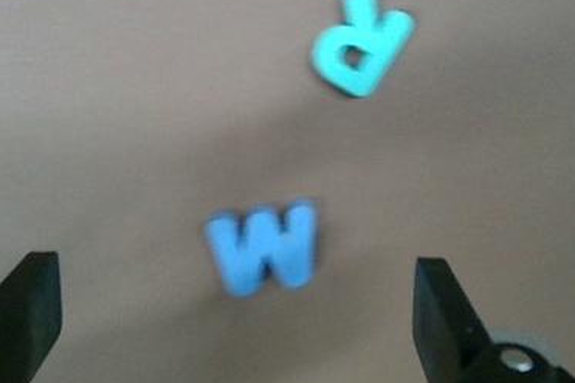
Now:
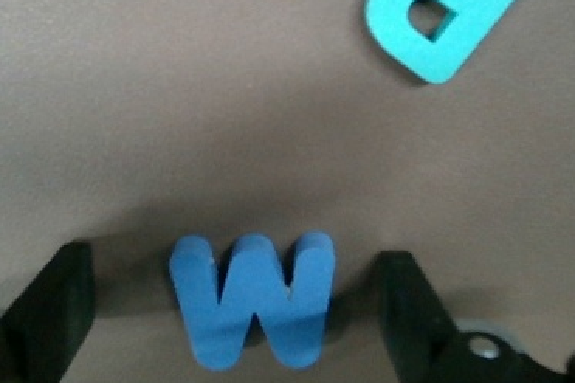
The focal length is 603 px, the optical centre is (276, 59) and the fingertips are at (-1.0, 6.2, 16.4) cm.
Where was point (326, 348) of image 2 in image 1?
[313, 272]
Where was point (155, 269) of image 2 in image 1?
[195, 233]
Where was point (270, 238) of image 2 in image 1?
[270, 205]
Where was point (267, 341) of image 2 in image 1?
[274, 274]
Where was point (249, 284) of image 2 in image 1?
[259, 236]
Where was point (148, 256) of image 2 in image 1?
[189, 223]
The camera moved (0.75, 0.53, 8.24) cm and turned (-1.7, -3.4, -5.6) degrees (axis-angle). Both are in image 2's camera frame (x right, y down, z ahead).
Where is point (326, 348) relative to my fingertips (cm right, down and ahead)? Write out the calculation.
Match in image 1: (313, 272)
Lens distortion: small
Corrected for the turn = (313, 272) rotated by (1.7, 3.4, 5.6) degrees = (328, 257)
Parallax in y = 257 - 348 = -91 px
Pixels from centre = 257 - 59 = 198 px
Depth = (focal length * move down - pixels from centre * move ahead) / parallax = (603 * 0.53 - 198 * 8.24) / (-91) = (319.59 - 1631.52) / (-91) = -1311.93 / (-91) = 14.4 cm
Right of the camera = (x - centre x) * depth / focal length = (326 - 276) * 14.4 / 603 = 1.2 cm
Down from the camera = (y - centre y) * depth / focal length = (348 - 59) * 14.4 / 603 = 6.9 cm
From the fingertips = (right, down, depth) - fingertips = (1.2, 6.9, 14.4) - (-1.0, 6.2, 16.4) = (2.2, 0.7, -2.0) cm
Would closing now pinch that exact spot? maybe
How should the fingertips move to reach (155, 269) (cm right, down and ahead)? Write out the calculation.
Match in image 1: (195, 233)
Lens distortion: small
Corrected for the turn = (195, 233) rotated by (1.7, 3.4, 5.6) degrees = (216, 206)
Parallax in y = 206 - 269 = -63 px
Pixels from centre = 206 - 59 = 147 px
Depth = (focal length * move down - pixels from centre * move ahead) / parallax = (603 * 0.53 - 147 * 8.24) / (-63) = (319.59 - 1211.28) / (-63) = -891.69 / (-63) = 14.2 cm
Right of the camera = (x - centre x) * depth / focal length = (155 - 276) * 14.2 / 603 = -2.8 cm
Down from the camera = (y - centre y) * depth / focal length = (269 - 59) * 14.2 / 603 = 4.9 cm
From the fingertips = (right, down, depth) - fingertips = (-2.8, 4.9, 14.2) - (-1.0, 6.2, 16.4) = (-1.8, -1.3, -2.2) cm
Would closing now pinch that exact spot? maybe
